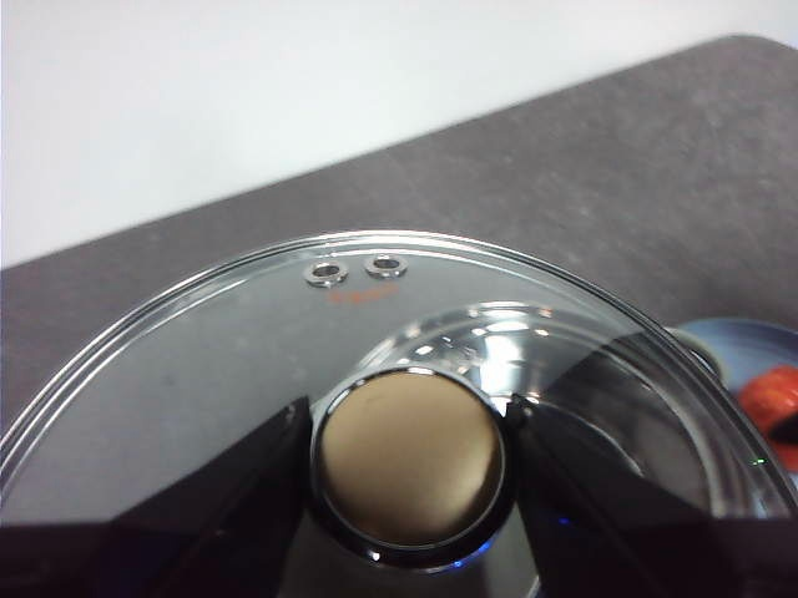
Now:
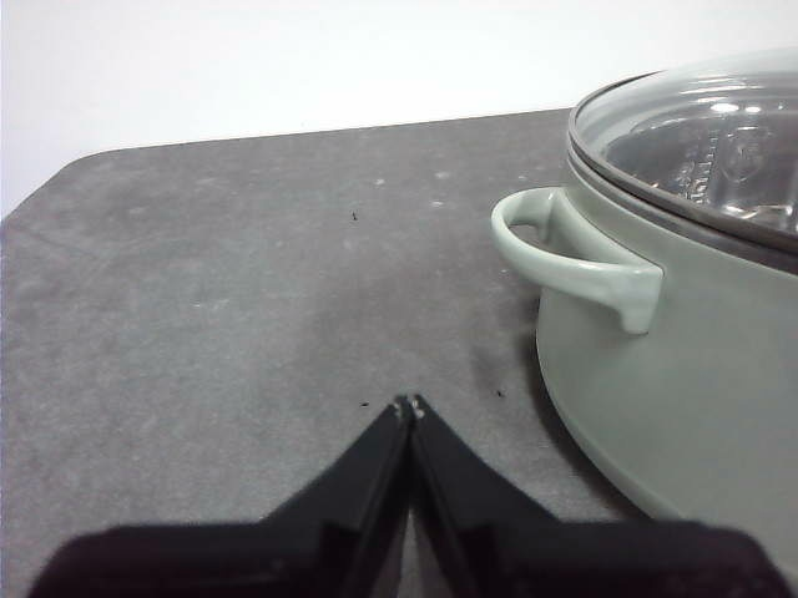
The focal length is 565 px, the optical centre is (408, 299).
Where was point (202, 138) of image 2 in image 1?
out of view
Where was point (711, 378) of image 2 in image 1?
out of view
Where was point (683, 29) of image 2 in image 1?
[431, 76]
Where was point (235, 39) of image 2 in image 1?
out of view
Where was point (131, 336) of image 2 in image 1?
out of view
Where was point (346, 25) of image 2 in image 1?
[104, 142]
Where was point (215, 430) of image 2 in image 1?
out of view
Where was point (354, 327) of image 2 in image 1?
hidden
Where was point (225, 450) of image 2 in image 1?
out of view
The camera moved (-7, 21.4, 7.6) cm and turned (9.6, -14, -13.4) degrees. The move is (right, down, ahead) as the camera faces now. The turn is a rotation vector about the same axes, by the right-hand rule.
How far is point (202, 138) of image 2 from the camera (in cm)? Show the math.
Same point in image 1: out of view, so can't triangulate
Depth by eye ~ 76.1 cm
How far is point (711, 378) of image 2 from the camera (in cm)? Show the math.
Same point in image 1: out of view, so can't triangulate
Depth by eye ~ 17.2 cm
